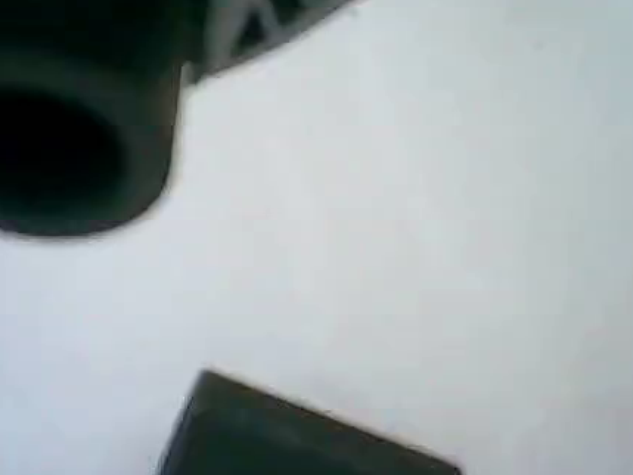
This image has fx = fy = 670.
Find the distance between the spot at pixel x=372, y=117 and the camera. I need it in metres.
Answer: 0.204
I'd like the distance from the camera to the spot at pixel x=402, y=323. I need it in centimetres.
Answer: 22.7
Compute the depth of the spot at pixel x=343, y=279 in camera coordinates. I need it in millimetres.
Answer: 223
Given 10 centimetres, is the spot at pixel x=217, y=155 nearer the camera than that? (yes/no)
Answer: No
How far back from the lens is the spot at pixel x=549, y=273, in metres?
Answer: 0.216
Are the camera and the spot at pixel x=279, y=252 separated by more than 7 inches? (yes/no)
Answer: Yes
